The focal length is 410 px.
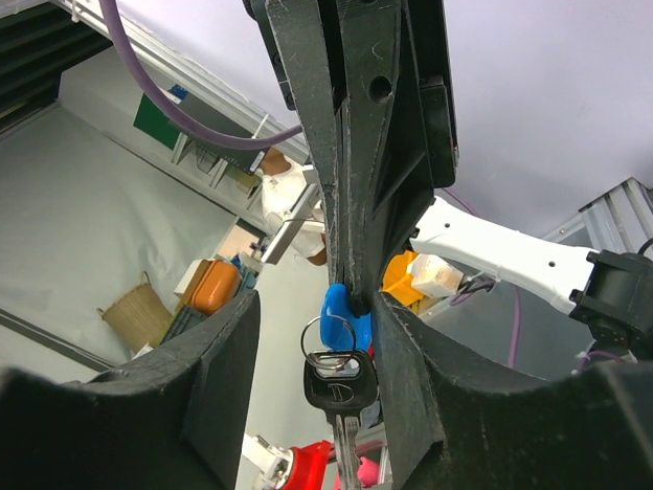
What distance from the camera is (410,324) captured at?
10.5cm

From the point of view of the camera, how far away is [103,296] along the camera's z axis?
2561 millimetres

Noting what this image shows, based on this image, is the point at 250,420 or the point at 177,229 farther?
the point at 177,229

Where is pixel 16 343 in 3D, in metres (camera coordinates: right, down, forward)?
(-1.749, 0.557, 2.280)

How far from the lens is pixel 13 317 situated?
89.55 inches

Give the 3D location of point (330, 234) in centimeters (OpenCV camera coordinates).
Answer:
(0.1, -0.4, 15.2)

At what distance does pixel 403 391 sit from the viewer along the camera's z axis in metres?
0.092

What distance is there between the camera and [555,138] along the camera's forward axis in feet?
2.076

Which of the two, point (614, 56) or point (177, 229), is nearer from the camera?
point (614, 56)

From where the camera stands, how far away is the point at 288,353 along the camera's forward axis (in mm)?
2611

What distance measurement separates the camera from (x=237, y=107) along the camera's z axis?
693 mm

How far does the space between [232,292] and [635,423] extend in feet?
8.764

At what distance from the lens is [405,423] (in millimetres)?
89

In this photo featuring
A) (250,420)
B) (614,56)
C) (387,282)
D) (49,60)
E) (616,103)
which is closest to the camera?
(614,56)

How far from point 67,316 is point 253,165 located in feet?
6.965

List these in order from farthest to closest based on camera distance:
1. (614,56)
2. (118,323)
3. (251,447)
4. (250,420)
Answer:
(118,323) → (250,420) → (251,447) → (614,56)

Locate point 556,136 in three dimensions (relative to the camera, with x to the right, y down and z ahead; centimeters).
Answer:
(35.3, -16.6, 63.0)

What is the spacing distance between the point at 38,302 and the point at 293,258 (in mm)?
1638

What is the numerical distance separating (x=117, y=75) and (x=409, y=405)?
3.733 m

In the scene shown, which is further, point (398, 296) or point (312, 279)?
point (312, 279)

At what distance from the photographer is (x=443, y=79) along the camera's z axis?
0.562 feet

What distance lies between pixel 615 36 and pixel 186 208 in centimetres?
307.4

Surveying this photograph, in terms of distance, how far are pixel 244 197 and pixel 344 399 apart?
3287mm
